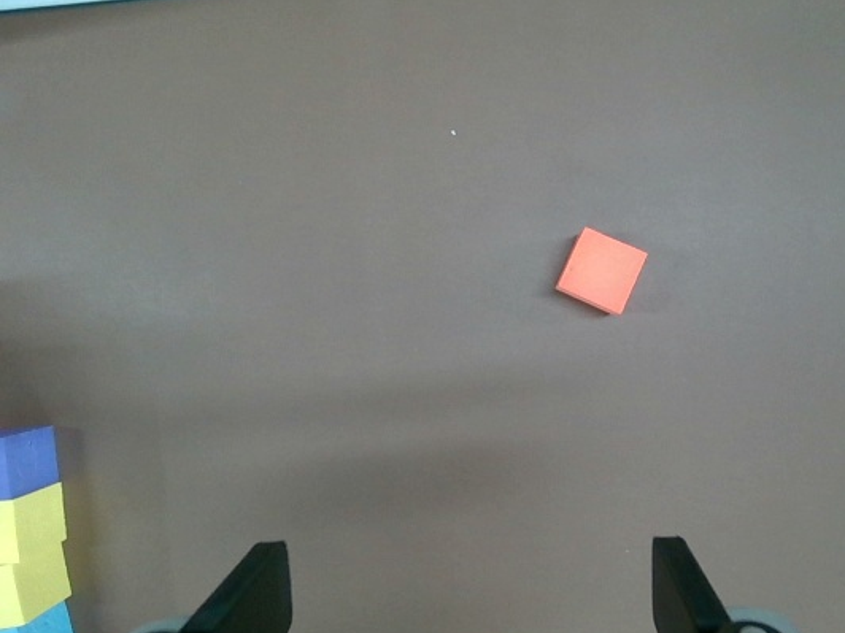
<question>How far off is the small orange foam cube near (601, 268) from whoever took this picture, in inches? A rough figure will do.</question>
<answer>approximately 22 in</answer>
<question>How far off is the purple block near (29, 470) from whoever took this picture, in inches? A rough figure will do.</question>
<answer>approximately 24 in</answer>
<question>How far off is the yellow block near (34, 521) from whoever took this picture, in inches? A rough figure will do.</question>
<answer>approximately 24 in</answer>
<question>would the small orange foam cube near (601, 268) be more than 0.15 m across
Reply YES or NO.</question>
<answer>NO</answer>
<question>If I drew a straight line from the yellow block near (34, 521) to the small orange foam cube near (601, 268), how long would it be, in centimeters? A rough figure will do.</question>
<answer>approximately 61 cm</answer>
